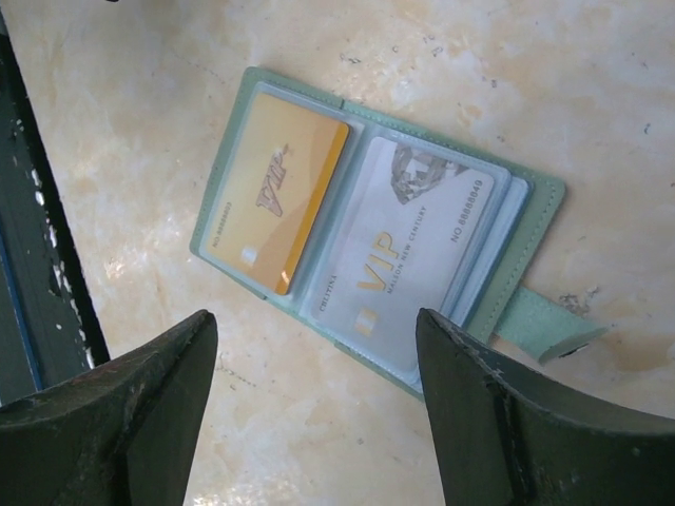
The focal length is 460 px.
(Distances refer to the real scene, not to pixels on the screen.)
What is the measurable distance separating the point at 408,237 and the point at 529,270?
4.8 cm

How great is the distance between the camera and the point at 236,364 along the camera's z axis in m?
0.245

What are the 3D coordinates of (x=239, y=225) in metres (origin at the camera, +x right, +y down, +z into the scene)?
(-0.049, -0.014, 0.227)

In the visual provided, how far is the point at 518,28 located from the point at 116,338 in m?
0.282

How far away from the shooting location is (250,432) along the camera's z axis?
0.242m

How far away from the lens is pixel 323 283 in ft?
0.677

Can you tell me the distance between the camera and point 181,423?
10.9cm

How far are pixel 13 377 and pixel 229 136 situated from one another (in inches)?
10.54

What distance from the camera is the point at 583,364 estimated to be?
6.62 inches

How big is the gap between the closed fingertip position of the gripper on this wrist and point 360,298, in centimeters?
5.2

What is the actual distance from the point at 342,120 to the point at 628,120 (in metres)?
0.109

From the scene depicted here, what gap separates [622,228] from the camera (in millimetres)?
162

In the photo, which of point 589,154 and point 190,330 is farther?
point 589,154

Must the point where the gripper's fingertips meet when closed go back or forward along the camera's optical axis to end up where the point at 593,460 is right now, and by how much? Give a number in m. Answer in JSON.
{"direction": "back", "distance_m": 0.095}

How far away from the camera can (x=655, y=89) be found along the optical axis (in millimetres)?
156

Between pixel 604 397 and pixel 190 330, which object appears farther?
pixel 604 397

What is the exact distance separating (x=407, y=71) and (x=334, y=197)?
0.063m

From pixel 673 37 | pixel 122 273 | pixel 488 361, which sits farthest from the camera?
pixel 122 273

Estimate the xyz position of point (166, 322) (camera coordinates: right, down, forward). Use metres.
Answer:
(-0.103, 0.041, 0.270)

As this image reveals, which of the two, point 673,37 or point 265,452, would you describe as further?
point 265,452

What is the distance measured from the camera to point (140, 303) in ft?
0.920

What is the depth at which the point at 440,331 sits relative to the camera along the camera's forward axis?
4.80 inches

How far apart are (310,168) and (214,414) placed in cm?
14.9

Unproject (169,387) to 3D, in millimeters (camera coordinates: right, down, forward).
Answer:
(-38, 30, 101)

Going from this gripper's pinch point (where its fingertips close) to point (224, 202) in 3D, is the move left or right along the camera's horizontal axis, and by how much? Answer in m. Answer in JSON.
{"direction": "left", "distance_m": 0.051}

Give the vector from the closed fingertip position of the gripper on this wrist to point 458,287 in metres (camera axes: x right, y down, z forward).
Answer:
(0.054, -0.008, 0.029)

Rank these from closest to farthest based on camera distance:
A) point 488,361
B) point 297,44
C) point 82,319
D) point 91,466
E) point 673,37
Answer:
point 91,466 < point 488,361 < point 673,37 < point 297,44 < point 82,319
